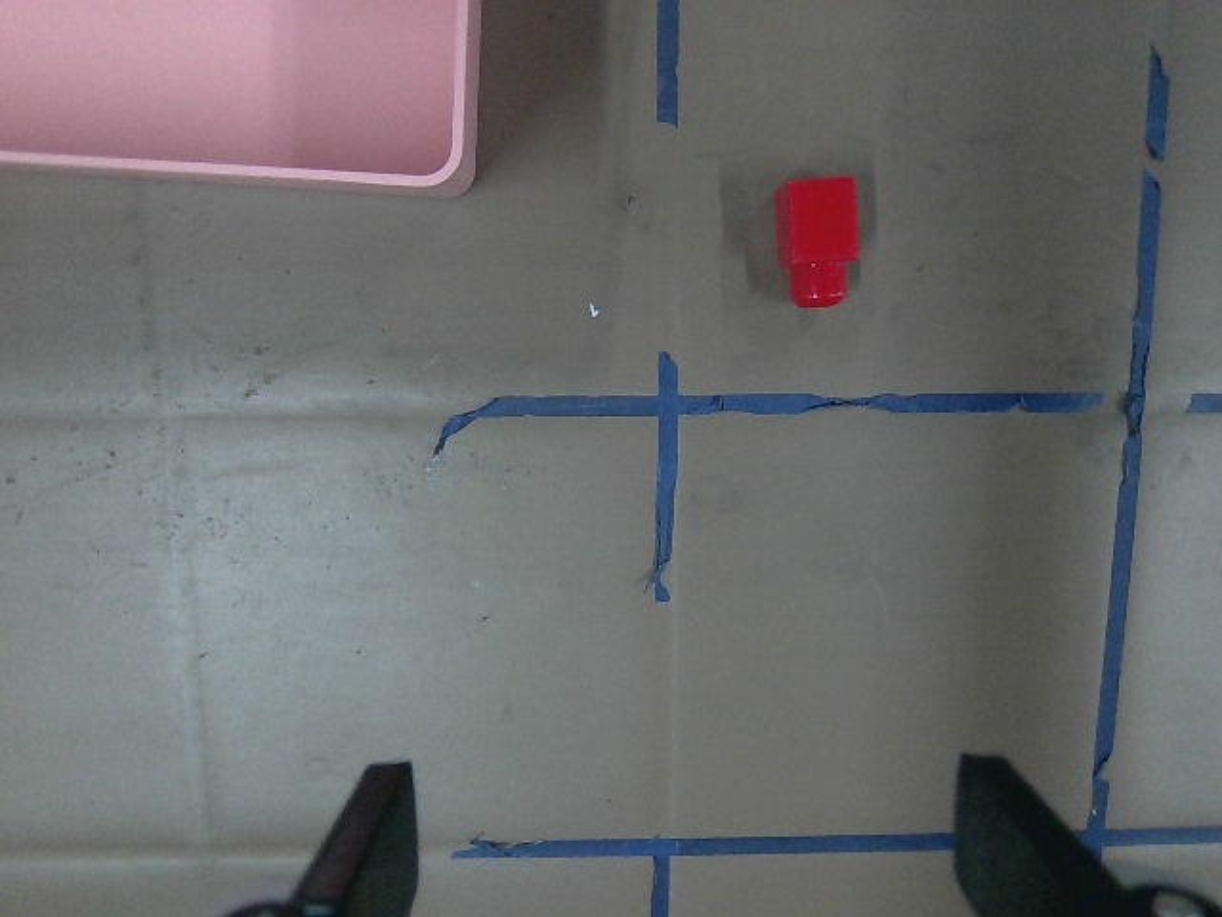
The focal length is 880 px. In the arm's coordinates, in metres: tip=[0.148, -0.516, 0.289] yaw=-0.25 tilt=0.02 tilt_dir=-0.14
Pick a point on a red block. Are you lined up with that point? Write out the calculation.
Red block: pixel (816, 209)
Spot straight below the gripper: (632, 519)
Offset right in the image ~ 0.086 m
Offset up in the image ~ 0.148 m
Image right, in the arm's axes = (cos(yaw), sin(yaw)) = (cos(-0.25), sin(-0.25)) = (0.969, -0.247)
Image up, in the arm's axes = (-sin(yaw), cos(yaw)) = (0.247, 0.969)
Move = offset right * image right + offset up * image up = 0.086 * (0.969, -0.247) + 0.148 * (0.247, 0.969) = (0.120, 0.122) m
New position = tip + move = (0.148, -0.516) + (0.120, 0.122) = (0.268, -0.394) m
Distance to move = sqrt(0.120**2 + 0.122**2) = 0.171 m
Lined up (within 0.02 m)? 0.171 >= 0.02, so no
